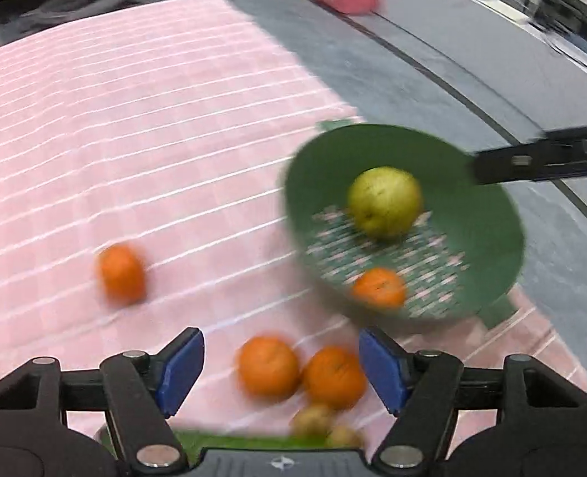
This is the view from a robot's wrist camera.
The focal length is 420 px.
| camera depth of the spot at column 65, row 298 | 306 millimeters |
| camera depth of the spot at column 468, row 98 | 1385 millimeters |
| camera depth of the spot at column 477, row 124 | 1277 millimeters |
| camera depth of the spot at column 132, row 264 | 291 millimeters |
| camera depth of the spot at column 247, row 6 | 1810 millimeters |
| camera depth of the spot at column 113, row 189 | 389 millimeters |
